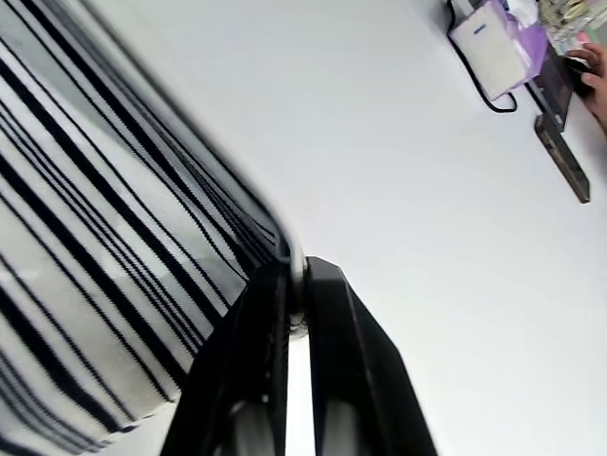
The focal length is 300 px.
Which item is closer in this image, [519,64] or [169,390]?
[169,390]

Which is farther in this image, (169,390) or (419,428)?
(169,390)

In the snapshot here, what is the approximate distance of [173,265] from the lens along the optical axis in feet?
0.355

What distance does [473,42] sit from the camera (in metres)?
0.365

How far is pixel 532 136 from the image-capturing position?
1.394 feet

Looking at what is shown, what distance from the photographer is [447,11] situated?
1.368ft

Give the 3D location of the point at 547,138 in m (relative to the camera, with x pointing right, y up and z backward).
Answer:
(0.352, 0.128, -0.437)

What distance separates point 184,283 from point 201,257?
0.037ft

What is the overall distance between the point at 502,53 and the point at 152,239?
1.412 feet

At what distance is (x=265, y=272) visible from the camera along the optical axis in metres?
0.084

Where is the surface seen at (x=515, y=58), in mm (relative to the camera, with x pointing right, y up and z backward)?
(245, 194, -354)

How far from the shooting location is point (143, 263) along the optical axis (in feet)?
0.342

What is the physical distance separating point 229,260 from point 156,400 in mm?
52

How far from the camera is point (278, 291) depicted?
0.074 metres

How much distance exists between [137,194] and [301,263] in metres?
0.071

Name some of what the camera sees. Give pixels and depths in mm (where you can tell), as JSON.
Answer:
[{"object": "white box", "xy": [493, 45], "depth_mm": 357}, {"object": "striped cloth", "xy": [80, 241]}]

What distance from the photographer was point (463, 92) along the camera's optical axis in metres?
0.354

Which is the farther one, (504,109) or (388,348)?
(504,109)
